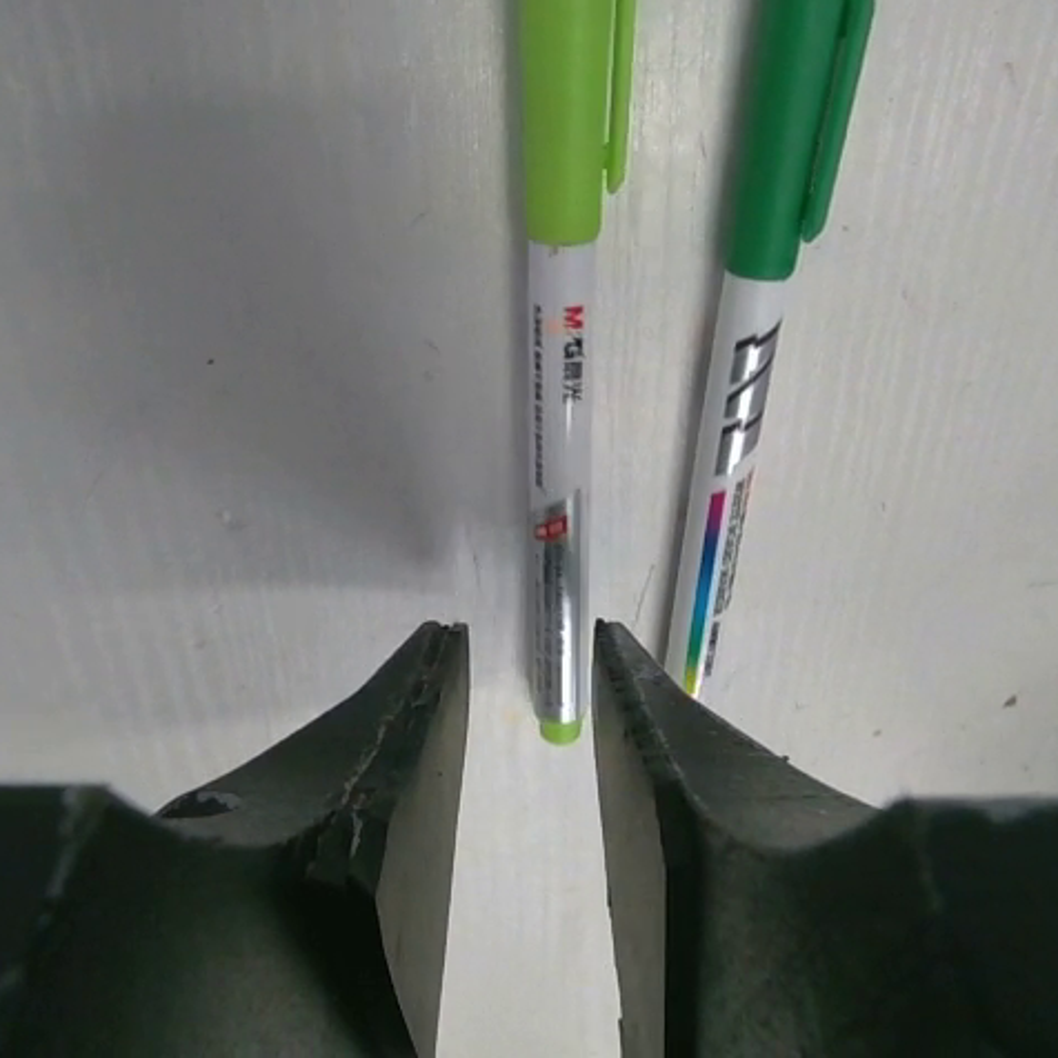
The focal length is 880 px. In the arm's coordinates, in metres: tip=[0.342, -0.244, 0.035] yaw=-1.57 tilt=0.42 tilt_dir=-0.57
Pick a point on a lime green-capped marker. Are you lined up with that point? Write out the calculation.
Lime green-capped marker: pixel (574, 34)
Where the gripper would land: (507, 585)
Offset right in the picture ~ 0.009 m
Offset up in the picture ~ 0.091 m
Picture right, in the arm's axes = (cos(yaw), sin(yaw)) = (cos(-1.57), sin(-1.57)) = (0.001, -1.000)
Picture up, in the arm's axes = (-sin(yaw), cos(yaw)) = (1.000, 0.001)
Move = offset right * picture right + offset up * picture up = 0.009 * (0.001, -1.000) + 0.091 * (1.000, 0.001) = (0.091, -0.009) m
New position = tip + move = (0.342, -0.244) + (0.091, -0.009) = (0.433, -0.253) m
Length of the move = sqrt(0.091**2 + (-0.009)**2) = 0.091 m
Lined up (within 0.02 m)? 0.091 >= 0.02, so no
